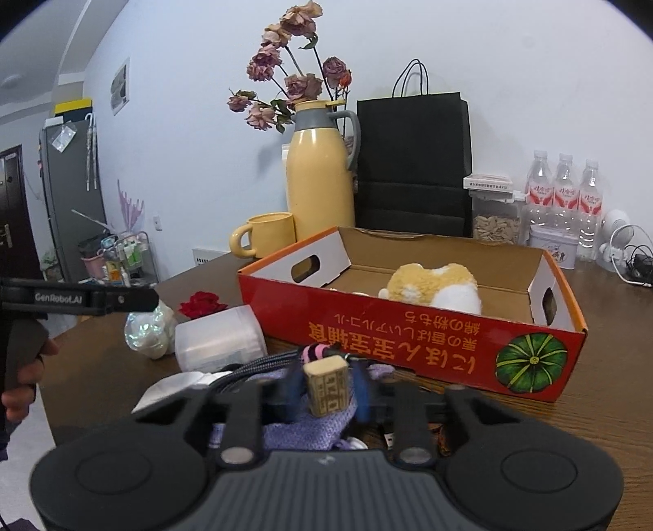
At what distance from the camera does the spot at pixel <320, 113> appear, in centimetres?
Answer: 53.3
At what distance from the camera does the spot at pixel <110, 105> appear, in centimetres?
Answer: 147.4
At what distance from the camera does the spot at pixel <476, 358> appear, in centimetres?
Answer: 21.1
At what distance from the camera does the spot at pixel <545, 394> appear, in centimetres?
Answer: 18.9
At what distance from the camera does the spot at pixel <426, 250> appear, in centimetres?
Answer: 42.3
